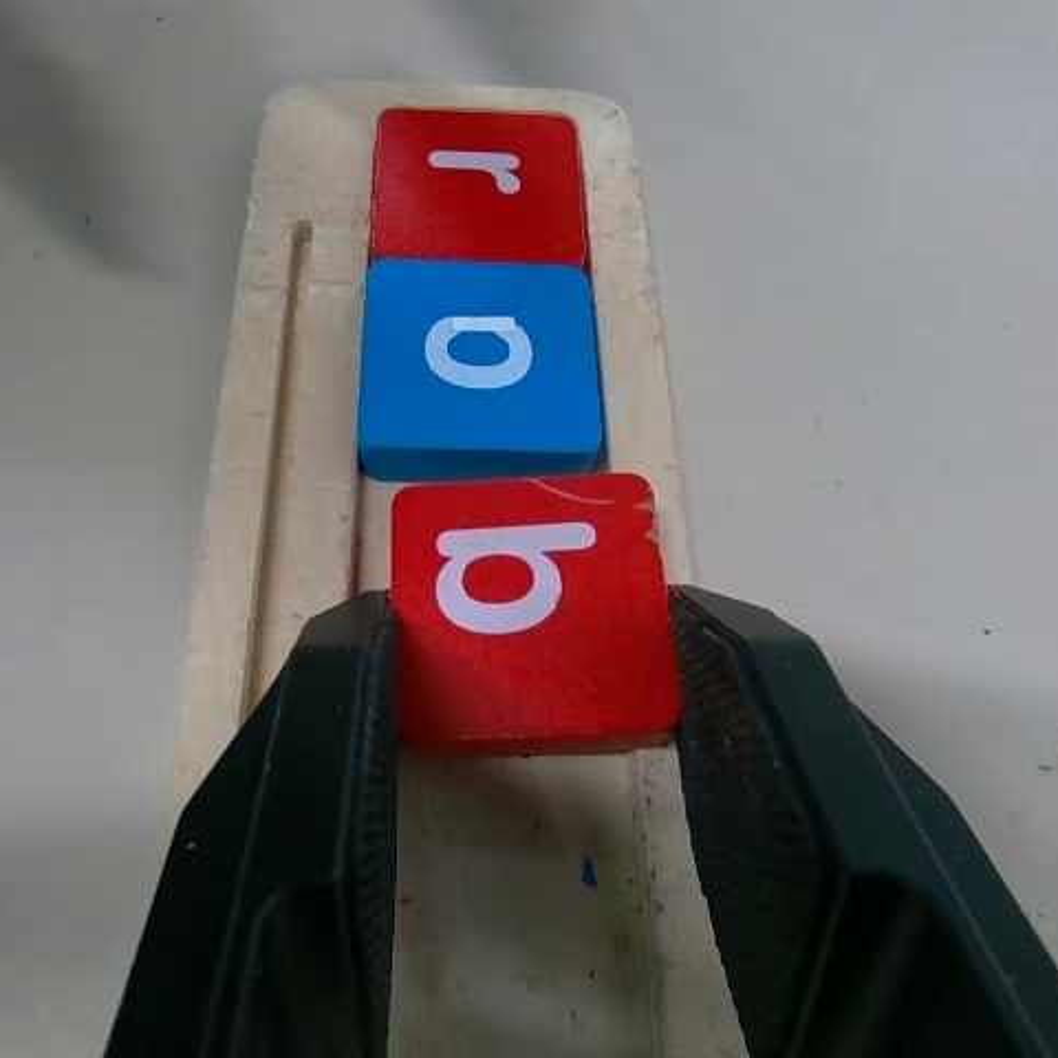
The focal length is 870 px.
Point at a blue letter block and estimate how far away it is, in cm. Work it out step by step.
Position in the image: (479, 375)
Edges: (362, 369), (596, 369)
Size in the image = 596 - 362 = 234 px
Physical size ~ 3.1 cm
Distance = focal length * physical size / size in the image = 870 * 3.1 / 234 = 11.5 cm
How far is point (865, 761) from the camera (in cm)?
6.5
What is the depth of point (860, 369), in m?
0.13
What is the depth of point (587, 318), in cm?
11.9
